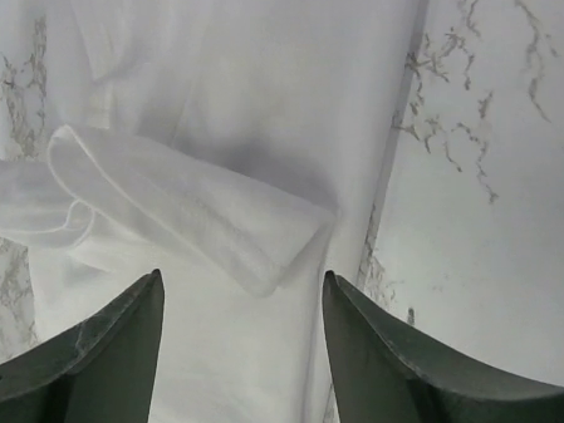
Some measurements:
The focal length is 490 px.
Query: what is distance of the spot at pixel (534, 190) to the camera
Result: Around 180 mm.
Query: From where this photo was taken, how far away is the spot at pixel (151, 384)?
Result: The depth is 126 mm.
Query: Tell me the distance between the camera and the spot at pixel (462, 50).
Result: Roughly 185 mm.
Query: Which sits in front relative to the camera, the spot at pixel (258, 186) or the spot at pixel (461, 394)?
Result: The spot at pixel (461, 394), by the look of it.
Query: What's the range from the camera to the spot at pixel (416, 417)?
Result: Maybe 69 mm.
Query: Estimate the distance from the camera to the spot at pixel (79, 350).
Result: 86 mm from the camera.
